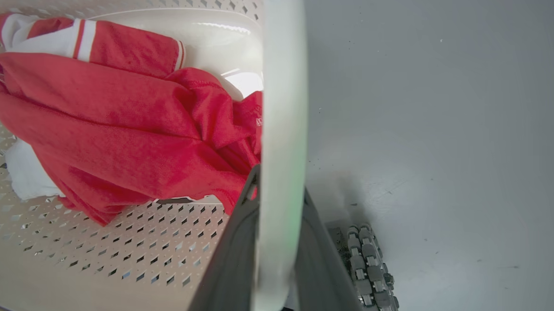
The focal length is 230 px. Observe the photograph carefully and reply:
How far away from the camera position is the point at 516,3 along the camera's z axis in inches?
11.96

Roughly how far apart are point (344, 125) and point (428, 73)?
0.140 metres

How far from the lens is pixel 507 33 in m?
0.314

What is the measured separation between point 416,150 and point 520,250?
26.9 cm

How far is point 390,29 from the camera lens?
0.321m

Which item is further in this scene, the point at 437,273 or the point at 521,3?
the point at 437,273

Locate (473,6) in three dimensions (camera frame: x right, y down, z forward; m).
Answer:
(0.269, -0.205, 0.312)

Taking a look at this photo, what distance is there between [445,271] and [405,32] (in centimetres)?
43.4

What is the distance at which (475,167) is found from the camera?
0.370m

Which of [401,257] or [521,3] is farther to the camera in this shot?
[401,257]

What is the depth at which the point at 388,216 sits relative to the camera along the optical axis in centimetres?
42.5

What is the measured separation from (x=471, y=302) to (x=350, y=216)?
12.01 inches

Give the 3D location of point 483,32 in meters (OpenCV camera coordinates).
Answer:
(0.287, -0.172, 0.319)

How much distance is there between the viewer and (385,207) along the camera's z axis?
421 mm

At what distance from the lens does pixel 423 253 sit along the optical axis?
43.6 centimetres

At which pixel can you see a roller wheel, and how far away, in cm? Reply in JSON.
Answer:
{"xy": [368, 272], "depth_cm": 30.9}

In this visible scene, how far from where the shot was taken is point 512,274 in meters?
0.413
